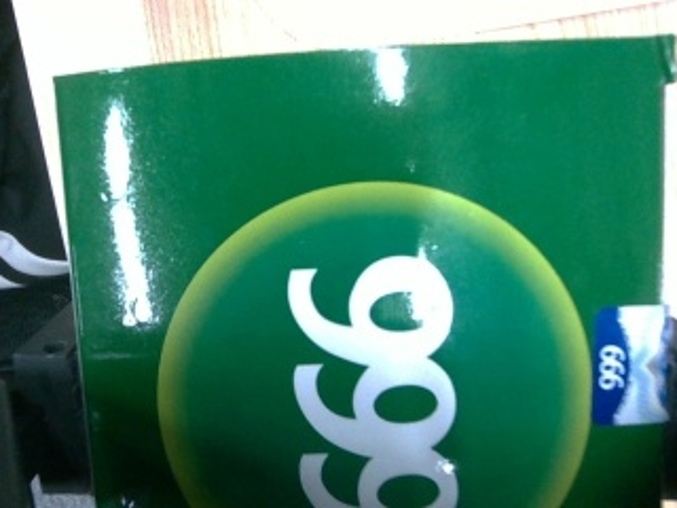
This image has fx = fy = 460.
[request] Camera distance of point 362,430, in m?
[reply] 0.063 metres
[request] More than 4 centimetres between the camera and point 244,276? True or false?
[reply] True
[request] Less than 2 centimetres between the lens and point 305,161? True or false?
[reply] False
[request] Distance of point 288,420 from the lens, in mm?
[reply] 62 millimetres
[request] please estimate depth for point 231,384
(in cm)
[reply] 6.1 centimetres
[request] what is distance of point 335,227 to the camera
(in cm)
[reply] 5.9 centimetres
